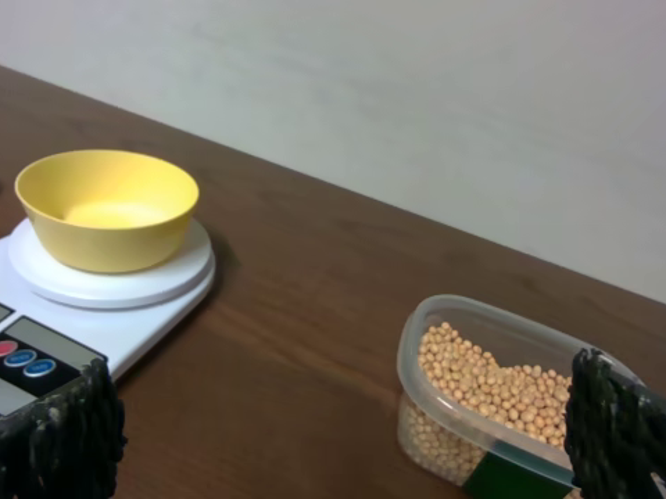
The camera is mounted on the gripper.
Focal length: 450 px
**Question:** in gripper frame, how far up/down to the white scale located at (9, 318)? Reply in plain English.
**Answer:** The TCP, moving up or down in the gripper's frame to center on the white scale located at (9, 318), needs to go 0.09 metres down.

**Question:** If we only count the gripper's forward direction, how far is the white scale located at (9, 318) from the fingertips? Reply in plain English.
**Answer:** The axial distance from the jaws to the white scale located at (9, 318) is 0.16 metres.

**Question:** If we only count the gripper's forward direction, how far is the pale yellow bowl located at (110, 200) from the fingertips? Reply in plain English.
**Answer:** The axial distance from the jaws to the pale yellow bowl located at (110, 200) is 0.27 metres.

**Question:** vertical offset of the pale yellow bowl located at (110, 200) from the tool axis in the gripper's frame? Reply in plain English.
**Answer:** In the gripper frame, the vertical correction needed to align with the pale yellow bowl located at (110, 200) is 0.04 metres down.

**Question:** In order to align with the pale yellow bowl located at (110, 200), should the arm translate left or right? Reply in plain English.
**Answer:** Relative to my fingers, the pale yellow bowl located at (110, 200) is on my left.

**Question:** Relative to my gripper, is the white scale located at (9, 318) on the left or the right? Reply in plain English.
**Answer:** The white scale located at (9, 318) lies to the gripper's left.

